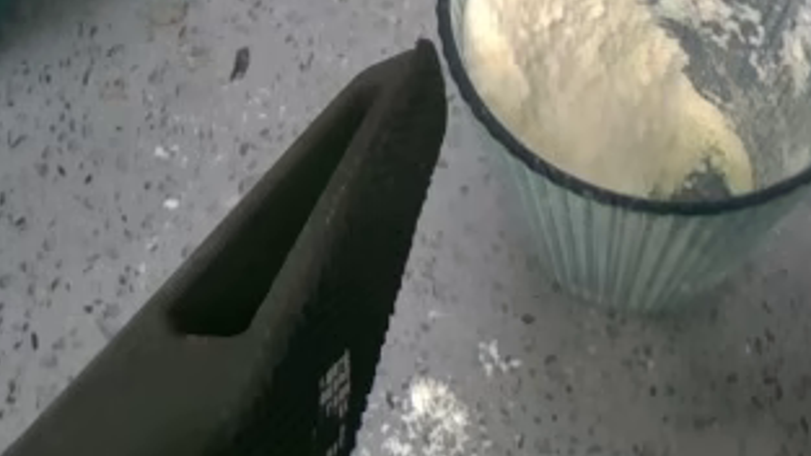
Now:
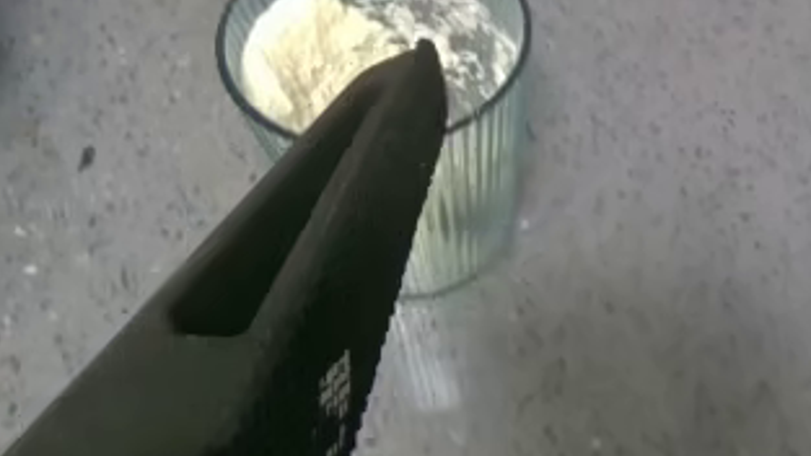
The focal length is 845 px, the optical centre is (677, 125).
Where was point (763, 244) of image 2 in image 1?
out of view
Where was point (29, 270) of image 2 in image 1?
[170, 204]
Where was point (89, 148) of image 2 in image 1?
[244, 51]
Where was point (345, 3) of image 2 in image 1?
out of view
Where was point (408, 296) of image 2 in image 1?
[619, 310]
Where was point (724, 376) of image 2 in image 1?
out of view
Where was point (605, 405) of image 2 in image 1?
out of view
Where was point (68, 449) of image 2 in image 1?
on the gripper
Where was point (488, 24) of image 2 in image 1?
out of view
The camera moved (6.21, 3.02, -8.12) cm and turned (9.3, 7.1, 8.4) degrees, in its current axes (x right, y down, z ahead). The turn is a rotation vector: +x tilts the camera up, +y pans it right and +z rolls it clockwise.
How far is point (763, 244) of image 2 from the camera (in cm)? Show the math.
Same point in image 1: out of view, so can't triangulate
Depth by eye ≈ 33.5 cm
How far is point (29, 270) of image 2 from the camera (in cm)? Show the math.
Same point in image 1: (170, 204)
Lens distortion: too large to triangulate
Depth by eye ≈ 28.7 cm
